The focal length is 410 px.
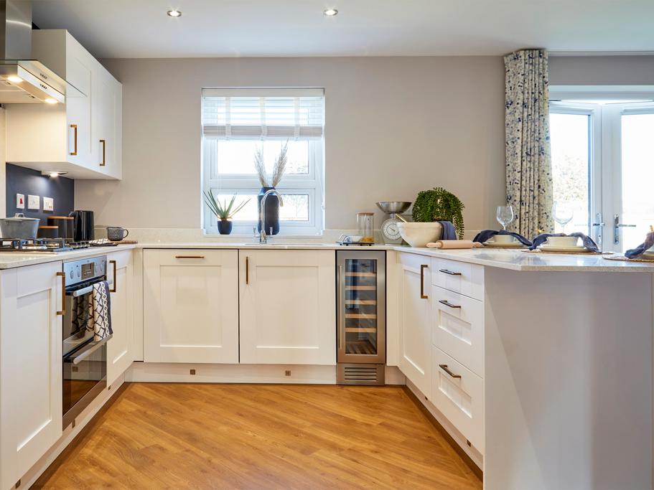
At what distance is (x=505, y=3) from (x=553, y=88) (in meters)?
1.07

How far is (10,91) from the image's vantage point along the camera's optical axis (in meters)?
2.10

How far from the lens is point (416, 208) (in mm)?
3077

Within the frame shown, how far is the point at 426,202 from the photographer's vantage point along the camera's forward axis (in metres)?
3.00

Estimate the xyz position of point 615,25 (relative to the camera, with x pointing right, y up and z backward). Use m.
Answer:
(1.94, 1.48, -2.81)

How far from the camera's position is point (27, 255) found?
5.27 ft

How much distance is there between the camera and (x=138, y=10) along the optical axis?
2.52 meters

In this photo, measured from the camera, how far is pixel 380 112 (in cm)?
327

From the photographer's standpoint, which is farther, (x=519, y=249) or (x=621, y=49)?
(x=621, y=49)

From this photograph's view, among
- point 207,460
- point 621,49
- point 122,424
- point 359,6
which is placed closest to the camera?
point 207,460

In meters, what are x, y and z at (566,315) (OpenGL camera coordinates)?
(0.82, -0.24, -1.43)

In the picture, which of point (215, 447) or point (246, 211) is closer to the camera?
point (215, 447)

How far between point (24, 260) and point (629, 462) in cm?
220

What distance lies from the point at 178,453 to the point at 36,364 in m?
0.71

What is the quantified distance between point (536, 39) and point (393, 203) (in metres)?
1.55

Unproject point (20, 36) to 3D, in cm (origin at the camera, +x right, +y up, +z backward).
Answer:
(-165, 112, -221)

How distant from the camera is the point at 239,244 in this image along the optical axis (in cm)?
280

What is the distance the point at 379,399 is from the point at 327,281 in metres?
0.79

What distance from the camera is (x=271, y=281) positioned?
2.69m

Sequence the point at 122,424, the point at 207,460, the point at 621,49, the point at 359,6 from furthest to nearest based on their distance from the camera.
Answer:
1. the point at 621,49
2. the point at 359,6
3. the point at 122,424
4. the point at 207,460

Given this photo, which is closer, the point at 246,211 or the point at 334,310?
the point at 334,310

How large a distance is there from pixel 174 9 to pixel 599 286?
2677 millimetres

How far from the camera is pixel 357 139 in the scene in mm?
3264
